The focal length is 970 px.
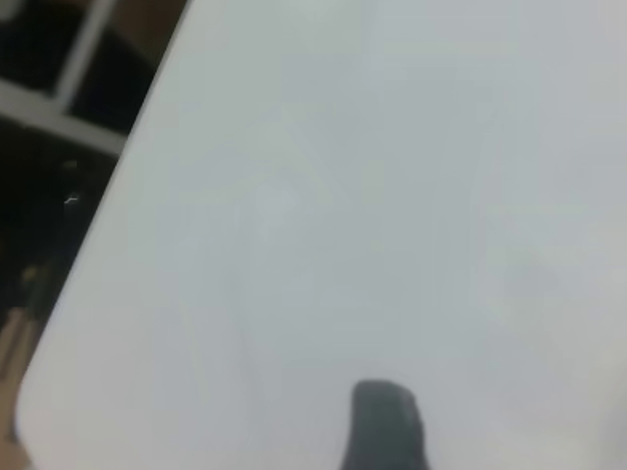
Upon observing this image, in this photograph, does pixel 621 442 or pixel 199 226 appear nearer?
pixel 621 442

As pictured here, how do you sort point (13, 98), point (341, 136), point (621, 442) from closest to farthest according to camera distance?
1. point (621, 442)
2. point (341, 136)
3. point (13, 98)

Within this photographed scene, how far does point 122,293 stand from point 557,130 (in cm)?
31.5

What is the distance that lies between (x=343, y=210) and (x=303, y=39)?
112 mm

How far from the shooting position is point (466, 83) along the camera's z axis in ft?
1.356

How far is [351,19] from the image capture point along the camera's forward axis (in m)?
0.486

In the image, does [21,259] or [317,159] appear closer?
[317,159]

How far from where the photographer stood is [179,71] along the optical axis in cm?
60.9

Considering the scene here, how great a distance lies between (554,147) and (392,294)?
9.4 centimetres

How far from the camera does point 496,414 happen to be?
36.2 centimetres

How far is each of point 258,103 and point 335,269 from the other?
0.420 feet

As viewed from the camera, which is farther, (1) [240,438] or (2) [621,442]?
(1) [240,438]

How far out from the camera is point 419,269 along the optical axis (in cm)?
40.8

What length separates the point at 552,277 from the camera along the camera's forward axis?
14.04 inches

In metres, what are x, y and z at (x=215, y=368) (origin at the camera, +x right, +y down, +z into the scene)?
(-0.051, 0.069, 0.501)

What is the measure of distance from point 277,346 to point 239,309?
0.040 m

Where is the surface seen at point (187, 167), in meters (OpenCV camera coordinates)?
(-0.074, -0.040, 0.572)

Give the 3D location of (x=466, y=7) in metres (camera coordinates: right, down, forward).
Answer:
(0.066, -0.100, 0.424)

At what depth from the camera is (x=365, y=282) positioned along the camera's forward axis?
431mm

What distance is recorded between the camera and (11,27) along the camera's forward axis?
1616 mm

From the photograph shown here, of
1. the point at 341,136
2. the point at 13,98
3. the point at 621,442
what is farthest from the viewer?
the point at 13,98

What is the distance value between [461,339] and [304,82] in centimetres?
18.1

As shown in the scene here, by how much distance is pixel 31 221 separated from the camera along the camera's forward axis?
1.913 meters
